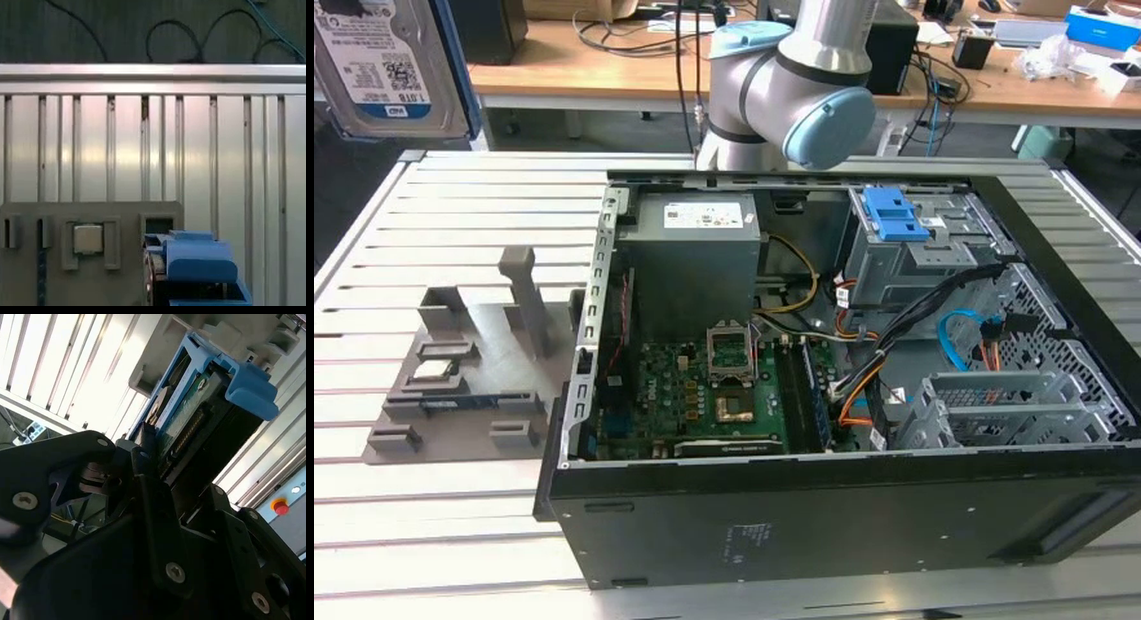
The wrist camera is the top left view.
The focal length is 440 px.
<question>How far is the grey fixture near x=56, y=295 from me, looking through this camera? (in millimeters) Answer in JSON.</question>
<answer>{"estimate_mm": 475}</answer>
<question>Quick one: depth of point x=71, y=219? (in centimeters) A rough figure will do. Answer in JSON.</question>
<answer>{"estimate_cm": 48}</answer>
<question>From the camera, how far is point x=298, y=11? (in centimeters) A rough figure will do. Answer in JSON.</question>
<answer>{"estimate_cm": 142}</answer>
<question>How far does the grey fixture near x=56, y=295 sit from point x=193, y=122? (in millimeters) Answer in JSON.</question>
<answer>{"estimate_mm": 253}</answer>
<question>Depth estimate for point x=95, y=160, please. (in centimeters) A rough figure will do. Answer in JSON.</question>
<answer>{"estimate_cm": 51}</answer>
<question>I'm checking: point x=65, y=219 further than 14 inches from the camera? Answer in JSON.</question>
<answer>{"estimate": true}</answer>
